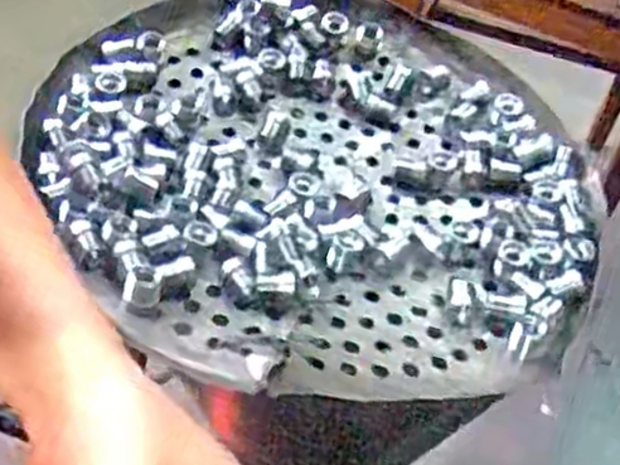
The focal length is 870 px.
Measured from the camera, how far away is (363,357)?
0.510 m

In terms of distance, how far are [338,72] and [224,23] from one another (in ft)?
0.316

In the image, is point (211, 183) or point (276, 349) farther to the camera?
point (211, 183)

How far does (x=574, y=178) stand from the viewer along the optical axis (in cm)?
61.8

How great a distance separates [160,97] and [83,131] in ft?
0.211

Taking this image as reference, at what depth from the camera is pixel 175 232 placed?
530 mm

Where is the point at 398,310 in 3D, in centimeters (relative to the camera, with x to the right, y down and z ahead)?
(5.6, 4.9, 55.1)

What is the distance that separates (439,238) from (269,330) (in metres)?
0.144

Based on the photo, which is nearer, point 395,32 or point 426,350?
point 426,350

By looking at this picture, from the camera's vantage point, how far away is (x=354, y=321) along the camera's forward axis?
0.533 meters

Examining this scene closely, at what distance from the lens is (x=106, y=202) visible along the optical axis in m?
0.526

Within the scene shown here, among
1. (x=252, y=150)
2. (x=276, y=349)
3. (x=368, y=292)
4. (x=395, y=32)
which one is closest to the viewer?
(x=276, y=349)

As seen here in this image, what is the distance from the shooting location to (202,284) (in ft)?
1.702

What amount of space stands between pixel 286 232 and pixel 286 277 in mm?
34

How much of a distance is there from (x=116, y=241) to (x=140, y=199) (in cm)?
3.5

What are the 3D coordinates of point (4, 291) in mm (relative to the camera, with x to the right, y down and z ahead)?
(-108, 21, 311)

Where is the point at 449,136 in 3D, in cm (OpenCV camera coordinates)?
(10.5, -7.3, 65.4)

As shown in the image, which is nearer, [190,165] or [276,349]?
[276,349]

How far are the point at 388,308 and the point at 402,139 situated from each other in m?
0.164

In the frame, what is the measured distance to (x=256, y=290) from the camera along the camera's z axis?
0.525m

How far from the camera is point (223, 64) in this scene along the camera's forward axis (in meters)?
0.662

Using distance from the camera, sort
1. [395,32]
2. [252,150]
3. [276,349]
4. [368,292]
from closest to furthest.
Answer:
[276,349] < [368,292] < [252,150] < [395,32]

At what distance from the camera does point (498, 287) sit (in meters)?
0.564
